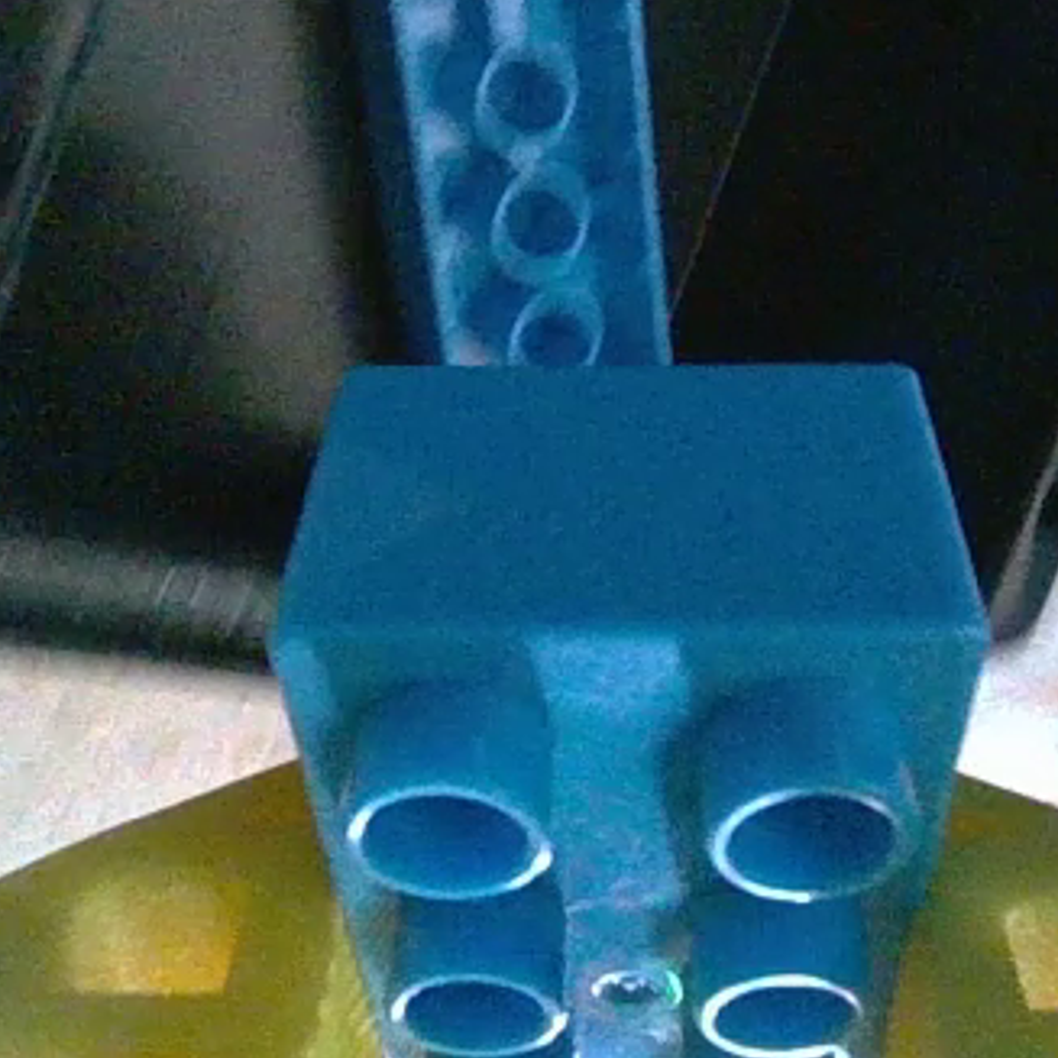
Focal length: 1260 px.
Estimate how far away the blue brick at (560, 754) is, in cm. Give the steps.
Real size ~ 3.3 cm
Opposite edges: (306, 757), (956, 751)
Size in the image = sqrt((956 - 306)**2 + (757 - 751)**2) = 650 px
Depth = focal length * real size / size in the image = 1260 * 3.3 / 650 = 6.4 cm
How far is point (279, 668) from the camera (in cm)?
6.0
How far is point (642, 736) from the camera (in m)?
0.063
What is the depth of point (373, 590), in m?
0.061
